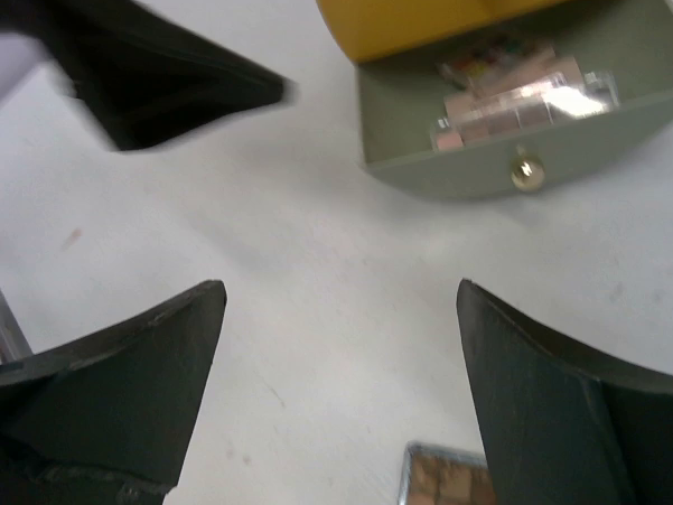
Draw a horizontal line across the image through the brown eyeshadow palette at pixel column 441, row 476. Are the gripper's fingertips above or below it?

above

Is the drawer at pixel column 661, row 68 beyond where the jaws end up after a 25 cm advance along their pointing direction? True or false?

false

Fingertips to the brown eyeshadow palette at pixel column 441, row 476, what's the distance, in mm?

195 mm

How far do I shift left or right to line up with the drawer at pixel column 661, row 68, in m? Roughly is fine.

right 0.20 m

